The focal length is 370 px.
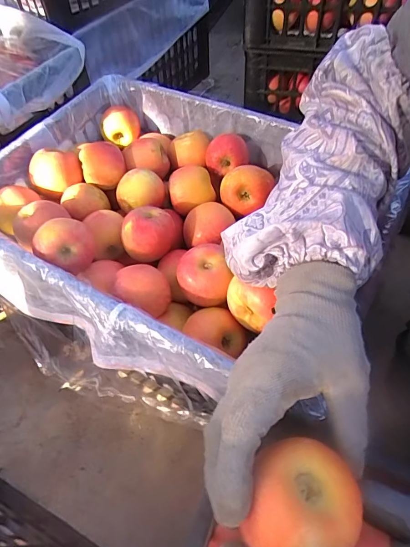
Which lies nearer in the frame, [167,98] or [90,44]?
[167,98]

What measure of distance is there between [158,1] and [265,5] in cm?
39.2

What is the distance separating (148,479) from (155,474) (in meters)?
0.01

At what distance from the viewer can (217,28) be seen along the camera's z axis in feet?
4.66

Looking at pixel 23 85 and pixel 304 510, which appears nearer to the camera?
pixel 304 510

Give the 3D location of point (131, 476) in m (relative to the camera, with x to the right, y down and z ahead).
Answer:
(-0.103, 0.284, 0.513)

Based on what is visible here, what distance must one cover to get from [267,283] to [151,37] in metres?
0.80

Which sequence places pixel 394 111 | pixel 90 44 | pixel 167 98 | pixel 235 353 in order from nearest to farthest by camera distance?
1. pixel 394 111
2. pixel 235 353
3. pixel 167 98
4. pixel 90 44

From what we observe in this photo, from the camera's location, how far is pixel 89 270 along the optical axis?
16.58 inches

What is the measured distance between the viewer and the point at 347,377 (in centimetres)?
21.9

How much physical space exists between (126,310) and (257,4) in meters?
0.54

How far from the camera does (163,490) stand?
50.3 cm

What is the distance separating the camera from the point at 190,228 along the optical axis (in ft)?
1.58

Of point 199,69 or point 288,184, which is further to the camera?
point 199,69

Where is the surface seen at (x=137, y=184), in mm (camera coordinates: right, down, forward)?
(-90, -117, 485)

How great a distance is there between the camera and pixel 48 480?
1.675ft

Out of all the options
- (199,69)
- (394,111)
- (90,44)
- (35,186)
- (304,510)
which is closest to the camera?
(304,510)

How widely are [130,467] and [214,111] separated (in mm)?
528

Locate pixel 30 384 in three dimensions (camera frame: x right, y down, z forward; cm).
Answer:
(-28.3, 18.0, 59.4)

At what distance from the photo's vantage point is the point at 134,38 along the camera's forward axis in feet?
2.72

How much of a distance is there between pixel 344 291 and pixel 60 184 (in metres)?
0.41

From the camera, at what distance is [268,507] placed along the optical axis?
18.1 centimetres

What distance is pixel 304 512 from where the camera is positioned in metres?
0.18
